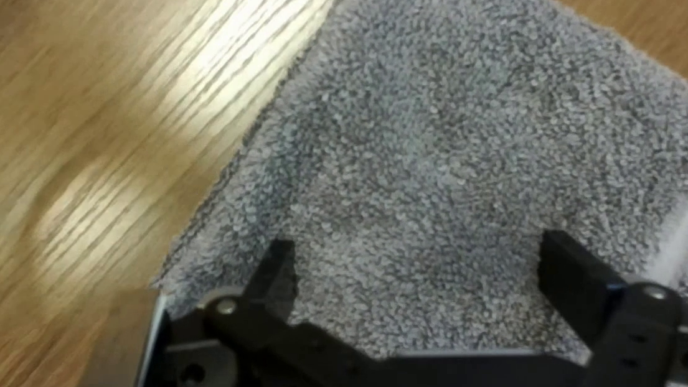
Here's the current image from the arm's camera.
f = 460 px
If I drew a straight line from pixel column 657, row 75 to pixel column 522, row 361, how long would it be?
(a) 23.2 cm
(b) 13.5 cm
b
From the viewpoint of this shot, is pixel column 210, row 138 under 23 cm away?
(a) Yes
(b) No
a
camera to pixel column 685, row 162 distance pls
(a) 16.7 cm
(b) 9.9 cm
a
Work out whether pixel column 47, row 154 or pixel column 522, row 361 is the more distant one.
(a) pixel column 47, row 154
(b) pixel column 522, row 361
a
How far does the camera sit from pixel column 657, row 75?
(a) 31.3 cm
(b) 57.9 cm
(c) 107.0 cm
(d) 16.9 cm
d
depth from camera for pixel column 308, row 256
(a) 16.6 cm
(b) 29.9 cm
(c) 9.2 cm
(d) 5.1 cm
a
